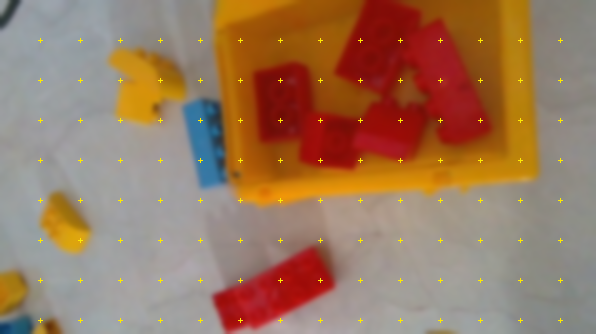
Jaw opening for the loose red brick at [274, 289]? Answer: 3 centimeters
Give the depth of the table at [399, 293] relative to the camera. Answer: 26 centimeters
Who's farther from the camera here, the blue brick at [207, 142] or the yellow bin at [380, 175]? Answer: the blue brick
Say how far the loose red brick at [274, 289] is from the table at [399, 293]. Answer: 8 centimeters
